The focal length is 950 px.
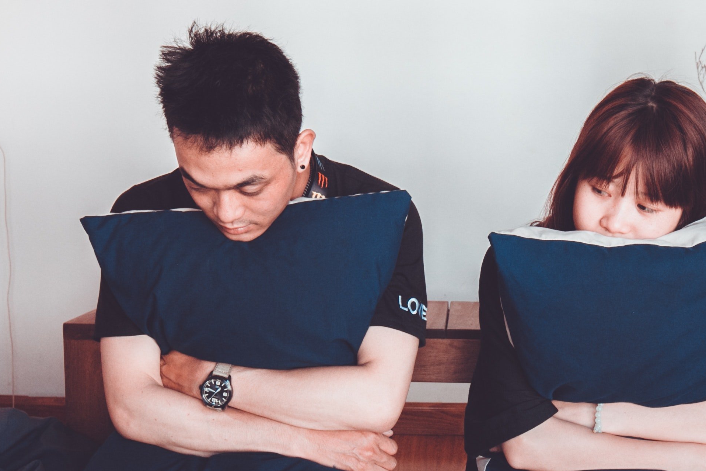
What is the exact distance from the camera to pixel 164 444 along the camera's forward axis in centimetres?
151

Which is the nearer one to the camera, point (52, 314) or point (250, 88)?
point (250, 88)

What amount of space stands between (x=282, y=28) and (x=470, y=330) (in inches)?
59.0

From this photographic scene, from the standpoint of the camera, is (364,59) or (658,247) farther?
(364,59)

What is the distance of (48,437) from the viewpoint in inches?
77.6

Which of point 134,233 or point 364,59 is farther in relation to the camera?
point 364,59

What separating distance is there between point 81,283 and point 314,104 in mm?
976

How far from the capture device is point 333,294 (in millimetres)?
1472

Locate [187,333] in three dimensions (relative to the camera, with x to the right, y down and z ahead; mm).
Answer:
(-259, 155, 1502)

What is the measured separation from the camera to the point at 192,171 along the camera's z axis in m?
1.43

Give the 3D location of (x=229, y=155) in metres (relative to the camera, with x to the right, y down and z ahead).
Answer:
(-0.18, -0.11, 1.40)

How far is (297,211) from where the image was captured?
59.5 inches

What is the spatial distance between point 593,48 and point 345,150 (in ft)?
2.81

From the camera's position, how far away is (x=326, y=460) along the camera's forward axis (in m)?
1.47

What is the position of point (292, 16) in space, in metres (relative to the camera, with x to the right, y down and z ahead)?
(-0.19, -0.69, 3.08)

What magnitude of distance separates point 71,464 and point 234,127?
3.01 feet

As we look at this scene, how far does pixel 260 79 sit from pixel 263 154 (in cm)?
11

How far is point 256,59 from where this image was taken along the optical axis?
1456 millimetres

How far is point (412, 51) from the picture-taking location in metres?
3.07

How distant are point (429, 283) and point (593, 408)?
1688 mm

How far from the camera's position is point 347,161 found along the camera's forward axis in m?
3.20
